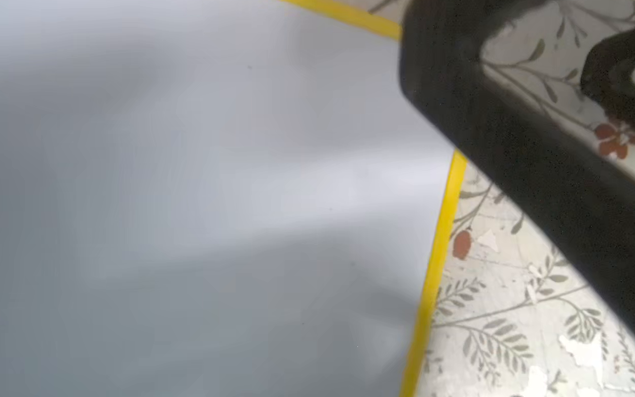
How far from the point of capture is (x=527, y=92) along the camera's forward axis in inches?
5.05

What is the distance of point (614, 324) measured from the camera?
0.117m

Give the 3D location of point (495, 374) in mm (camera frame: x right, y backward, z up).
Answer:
(69, -118, -64)

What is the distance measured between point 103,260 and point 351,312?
87mm

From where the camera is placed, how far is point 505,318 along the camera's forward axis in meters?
0.120

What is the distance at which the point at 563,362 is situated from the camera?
117 mm

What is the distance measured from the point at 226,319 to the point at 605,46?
0.504 ft

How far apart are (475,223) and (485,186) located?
1.5cm

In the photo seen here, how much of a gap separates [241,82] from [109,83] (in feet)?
0.145

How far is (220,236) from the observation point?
130 millimetres

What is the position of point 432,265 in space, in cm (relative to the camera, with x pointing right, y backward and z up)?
(4.4, -12.4, -2.4)

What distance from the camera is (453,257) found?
0.406 ft

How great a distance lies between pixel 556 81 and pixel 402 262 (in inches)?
3.72

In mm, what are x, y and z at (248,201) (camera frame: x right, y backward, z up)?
(-24, -130, -2)

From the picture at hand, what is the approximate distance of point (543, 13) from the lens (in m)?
0.131

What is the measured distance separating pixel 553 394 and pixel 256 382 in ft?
0.377

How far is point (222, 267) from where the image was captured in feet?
0.422

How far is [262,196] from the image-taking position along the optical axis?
0.427ft
